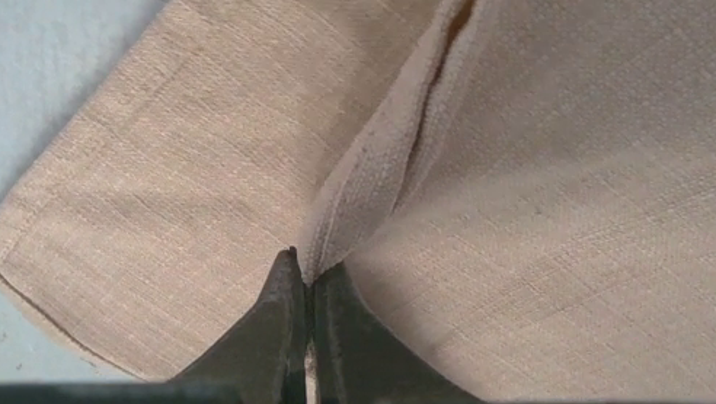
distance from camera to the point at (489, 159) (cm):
13.7
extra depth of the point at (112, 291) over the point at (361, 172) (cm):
5.5
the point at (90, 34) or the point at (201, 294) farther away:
point at (201, 294)
